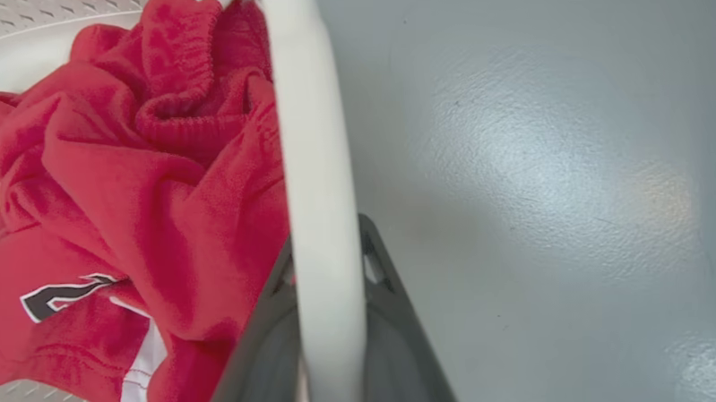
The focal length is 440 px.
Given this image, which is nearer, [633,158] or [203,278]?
[203,278]

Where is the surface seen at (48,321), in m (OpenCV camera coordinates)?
(-0.106, 0.042, 0.141)

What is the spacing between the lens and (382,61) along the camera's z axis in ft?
0.64

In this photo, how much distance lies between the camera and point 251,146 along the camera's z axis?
0.350ft

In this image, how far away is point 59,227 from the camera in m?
0.12

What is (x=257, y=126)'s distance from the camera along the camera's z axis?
0.11 m

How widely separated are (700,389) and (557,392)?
60 millimetres

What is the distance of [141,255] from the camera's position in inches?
4.23

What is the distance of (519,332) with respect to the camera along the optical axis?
216 millimetres

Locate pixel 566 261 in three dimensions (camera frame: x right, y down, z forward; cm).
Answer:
(9.2, 2.7, 20.6)

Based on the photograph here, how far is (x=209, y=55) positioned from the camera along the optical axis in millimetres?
140

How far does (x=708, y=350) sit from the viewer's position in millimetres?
207

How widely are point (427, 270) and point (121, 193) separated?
0.475ft

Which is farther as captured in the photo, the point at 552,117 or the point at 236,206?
the point at 552,117

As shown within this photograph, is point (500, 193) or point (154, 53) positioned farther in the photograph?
point (500, 193)

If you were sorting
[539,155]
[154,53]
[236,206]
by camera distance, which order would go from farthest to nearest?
1. [539,155]
2. [154,53]
3. [236,206]

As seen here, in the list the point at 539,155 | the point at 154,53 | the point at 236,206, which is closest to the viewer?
the point at 236,206

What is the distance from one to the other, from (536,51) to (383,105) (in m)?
0.07

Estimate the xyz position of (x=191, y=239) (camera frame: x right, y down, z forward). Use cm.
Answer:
(-4.2, 1.0, 10.8)

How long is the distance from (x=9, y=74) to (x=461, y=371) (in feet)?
0.91

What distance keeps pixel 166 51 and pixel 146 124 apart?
31 mm

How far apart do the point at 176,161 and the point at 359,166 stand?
0.339 feet

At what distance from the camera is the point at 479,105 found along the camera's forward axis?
0.19 m
